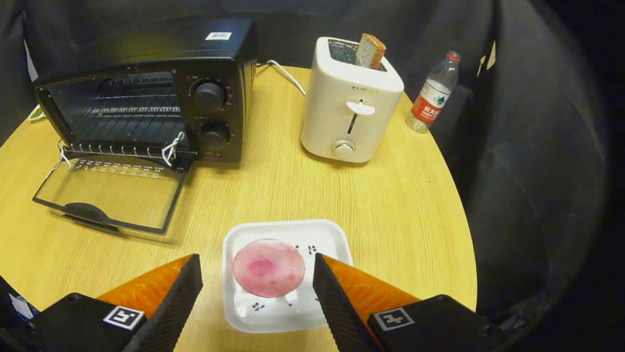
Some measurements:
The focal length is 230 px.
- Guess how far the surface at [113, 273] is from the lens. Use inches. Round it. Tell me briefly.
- The surface at [113, 273] is at a depth of 7 inches.
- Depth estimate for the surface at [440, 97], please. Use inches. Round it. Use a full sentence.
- The surface at [440, 97] appears at a camera distance of 17 inches.
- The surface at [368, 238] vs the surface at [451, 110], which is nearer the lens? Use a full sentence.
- Between the surface at [368, 238] and the surface at [451, 110], the lens is nearest to the surface at [368, 238].
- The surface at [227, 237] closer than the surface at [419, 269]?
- Yes.
